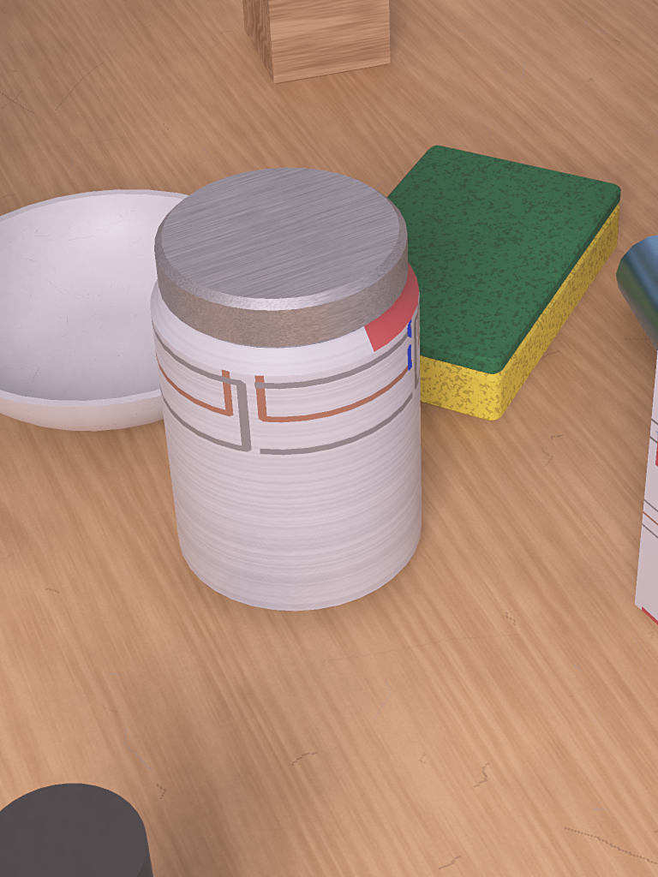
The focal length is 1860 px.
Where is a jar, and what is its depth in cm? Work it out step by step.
Position in the image: (290, 386)
Edges: (283, 168), (288, 610)
Span in pixels = √((288 - 283)² + (610 - 168)²) = 442 px
Physical span ≈ 12.1 cm
Distance from the camera = focal length × physical span / span in pixels = 1860 × 12.1 / 442 = 50.9 cm
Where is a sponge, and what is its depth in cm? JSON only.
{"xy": [497, 268], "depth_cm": 60.4}
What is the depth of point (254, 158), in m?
0.71
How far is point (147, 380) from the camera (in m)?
0.60
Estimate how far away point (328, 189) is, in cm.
49.0
